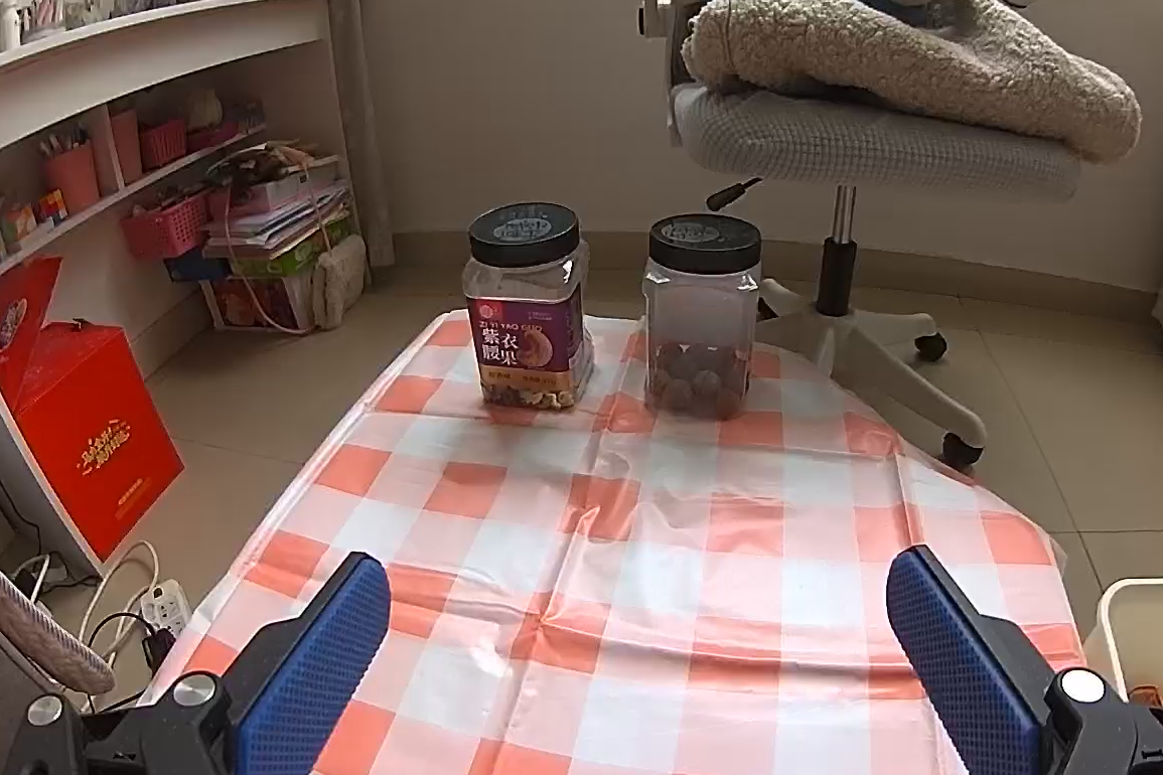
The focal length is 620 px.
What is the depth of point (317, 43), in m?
1.116
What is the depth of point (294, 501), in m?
0.465
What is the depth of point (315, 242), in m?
1.202
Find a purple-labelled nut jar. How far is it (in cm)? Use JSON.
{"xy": [527, 315], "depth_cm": 50.9}
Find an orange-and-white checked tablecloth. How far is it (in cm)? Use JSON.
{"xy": [652, 728], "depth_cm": 31.8}
